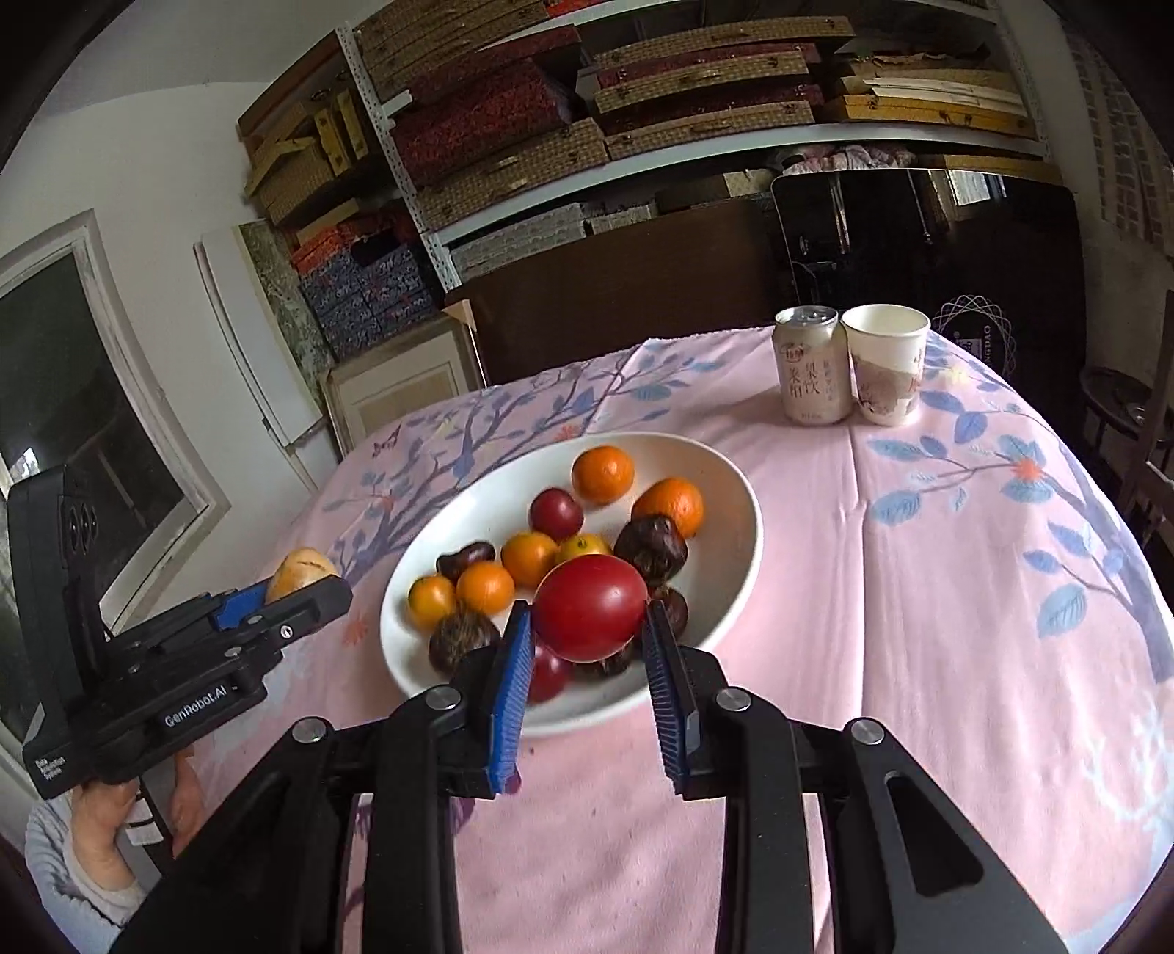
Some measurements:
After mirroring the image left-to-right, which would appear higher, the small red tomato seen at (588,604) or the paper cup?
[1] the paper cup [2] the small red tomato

1

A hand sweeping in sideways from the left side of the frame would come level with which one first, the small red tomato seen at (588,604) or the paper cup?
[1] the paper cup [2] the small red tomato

2

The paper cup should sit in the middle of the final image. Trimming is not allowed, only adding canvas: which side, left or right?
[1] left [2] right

2

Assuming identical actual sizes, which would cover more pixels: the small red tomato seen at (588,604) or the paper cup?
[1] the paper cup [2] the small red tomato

2

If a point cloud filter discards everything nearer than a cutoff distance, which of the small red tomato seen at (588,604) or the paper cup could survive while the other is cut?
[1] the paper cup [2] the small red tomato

1

